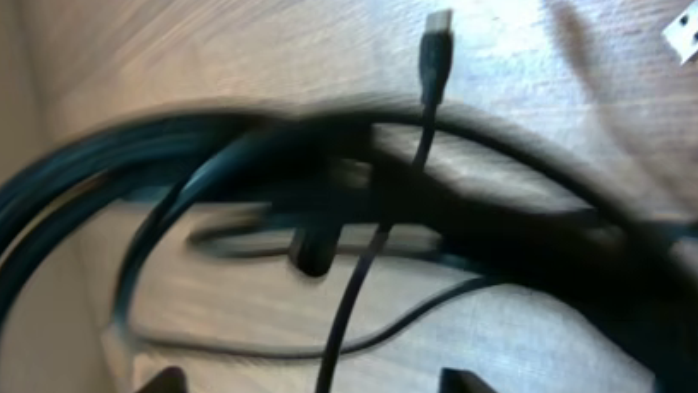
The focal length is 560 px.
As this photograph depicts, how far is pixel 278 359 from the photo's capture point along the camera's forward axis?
37.0cm

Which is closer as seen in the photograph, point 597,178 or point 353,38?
point 597,178

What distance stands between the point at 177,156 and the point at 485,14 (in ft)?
0.459

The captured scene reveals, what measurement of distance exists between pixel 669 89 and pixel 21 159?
742 mm

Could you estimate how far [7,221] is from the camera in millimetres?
88

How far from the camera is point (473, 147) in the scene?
213 millimetres

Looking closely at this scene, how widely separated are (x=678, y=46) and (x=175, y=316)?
0.452 m

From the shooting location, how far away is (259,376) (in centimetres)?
39.9

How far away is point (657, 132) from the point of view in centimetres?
16.4

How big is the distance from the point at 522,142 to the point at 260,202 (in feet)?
0.410

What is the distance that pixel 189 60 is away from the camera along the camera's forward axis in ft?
1.200

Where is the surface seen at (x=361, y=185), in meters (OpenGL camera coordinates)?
(0.002, 0.002, -0.101)

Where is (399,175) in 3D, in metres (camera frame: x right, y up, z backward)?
(0.009, 0.004, -0.104)

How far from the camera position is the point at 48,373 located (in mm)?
721

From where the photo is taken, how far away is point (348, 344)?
1.001ft

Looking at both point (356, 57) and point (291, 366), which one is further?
point (291, 366)

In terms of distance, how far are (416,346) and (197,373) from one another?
0.297 m

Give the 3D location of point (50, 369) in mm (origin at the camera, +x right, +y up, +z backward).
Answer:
(-400, -233, -722)

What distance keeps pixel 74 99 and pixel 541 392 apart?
0.545m

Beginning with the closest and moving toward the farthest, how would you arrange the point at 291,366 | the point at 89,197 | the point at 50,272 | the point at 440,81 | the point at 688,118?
the point at 89,197, the point at 688,118, the point at 440,81, the point at 291,366, the point at 50,272

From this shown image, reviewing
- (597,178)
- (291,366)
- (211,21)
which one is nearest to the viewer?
(597,178)

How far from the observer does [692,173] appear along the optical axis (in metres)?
0.160

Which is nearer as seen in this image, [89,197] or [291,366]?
[89,197]
